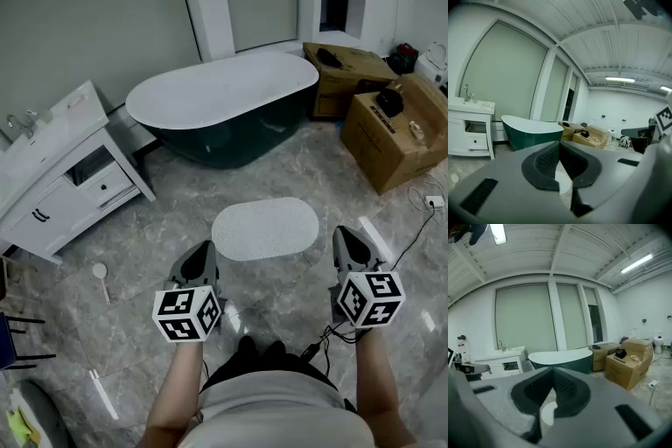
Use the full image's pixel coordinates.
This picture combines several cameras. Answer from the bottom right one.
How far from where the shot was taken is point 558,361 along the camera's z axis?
1.427 m

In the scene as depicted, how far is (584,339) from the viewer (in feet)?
6.574

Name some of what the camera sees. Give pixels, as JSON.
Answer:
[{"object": "mat", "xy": [548, 413]}]

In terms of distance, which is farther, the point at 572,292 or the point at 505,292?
the point at 572,292

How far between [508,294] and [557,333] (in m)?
1.759

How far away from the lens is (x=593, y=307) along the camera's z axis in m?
2.312

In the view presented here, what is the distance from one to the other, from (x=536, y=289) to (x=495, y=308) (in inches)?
49.73

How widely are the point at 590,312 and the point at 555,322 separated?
1503 mm

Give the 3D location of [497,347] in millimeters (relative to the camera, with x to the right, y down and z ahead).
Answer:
(-1536, 290, 1214)

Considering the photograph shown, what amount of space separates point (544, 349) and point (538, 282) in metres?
1.947

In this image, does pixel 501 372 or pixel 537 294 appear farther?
pixel 537 294

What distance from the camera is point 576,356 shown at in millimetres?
1452

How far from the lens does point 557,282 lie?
1719mm

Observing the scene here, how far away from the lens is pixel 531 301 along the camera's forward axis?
1538 mm

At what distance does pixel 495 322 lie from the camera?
122.6cm

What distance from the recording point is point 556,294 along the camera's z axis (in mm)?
1611

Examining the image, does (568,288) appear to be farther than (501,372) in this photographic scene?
Yes

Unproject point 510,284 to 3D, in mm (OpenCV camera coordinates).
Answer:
(-1341, -1426, 1260)
